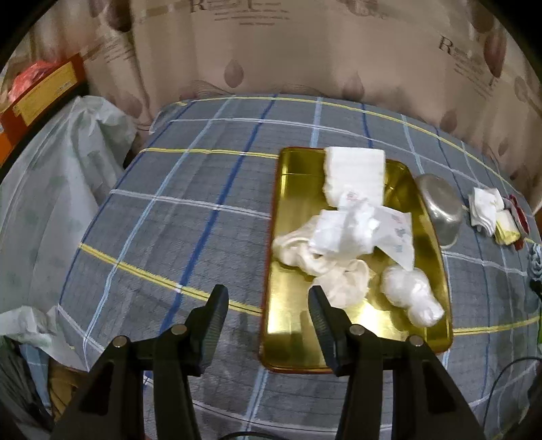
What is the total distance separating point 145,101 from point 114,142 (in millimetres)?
348

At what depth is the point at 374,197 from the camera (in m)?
0.219

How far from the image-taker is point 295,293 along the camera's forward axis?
194 millimetres

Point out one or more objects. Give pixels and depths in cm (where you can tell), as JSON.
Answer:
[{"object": "checked tabletop", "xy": [176, 237], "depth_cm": 23.2}, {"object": "gold tray", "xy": [271, 305]}, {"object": "upturned steel bowl", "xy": [440, 213], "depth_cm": 19.7}]

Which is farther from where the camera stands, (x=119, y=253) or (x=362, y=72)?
(x=362, y=72)

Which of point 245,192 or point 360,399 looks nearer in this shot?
point 360,399

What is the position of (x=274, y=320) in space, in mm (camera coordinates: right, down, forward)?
(7, 81, 181)

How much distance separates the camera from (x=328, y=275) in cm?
17.1

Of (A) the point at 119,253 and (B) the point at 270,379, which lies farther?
(A) the point at 119,253

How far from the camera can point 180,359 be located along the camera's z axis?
61 mm

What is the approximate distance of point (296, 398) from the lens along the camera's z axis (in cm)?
14.3

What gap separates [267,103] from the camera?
0.398m

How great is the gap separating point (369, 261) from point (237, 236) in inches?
5.90

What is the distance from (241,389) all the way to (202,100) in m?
0.581

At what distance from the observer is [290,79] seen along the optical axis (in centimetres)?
38.2

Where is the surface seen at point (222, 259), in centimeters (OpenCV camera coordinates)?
(-4.8, 2.8, 21.7)

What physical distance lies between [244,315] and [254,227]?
9.9 cm

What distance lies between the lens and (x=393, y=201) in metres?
0.247
